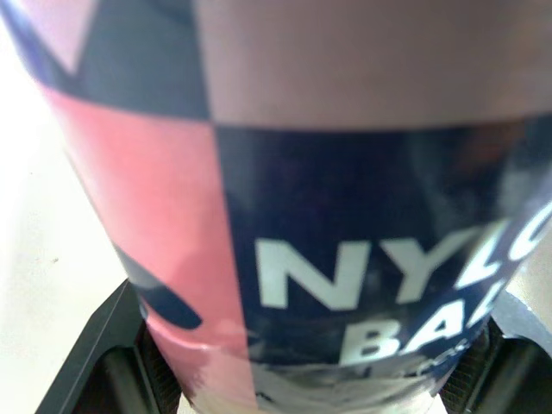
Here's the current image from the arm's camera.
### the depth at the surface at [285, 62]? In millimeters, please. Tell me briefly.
In this image, the depth of the surface at [285, 62] is roughly 35mm.

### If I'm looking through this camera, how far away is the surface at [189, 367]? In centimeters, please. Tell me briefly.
The distance between the lens and the surface at [189, 367] is 6.1cm.

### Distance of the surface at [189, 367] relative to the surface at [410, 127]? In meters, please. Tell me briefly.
Between the surface at [410, 127] and the surface at [189, 367], the distance is 0.054m.

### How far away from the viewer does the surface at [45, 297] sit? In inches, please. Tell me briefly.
The surface at [45, 297] is at a depth of 4.9in.

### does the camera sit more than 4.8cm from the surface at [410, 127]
No

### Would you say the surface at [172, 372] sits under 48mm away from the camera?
No

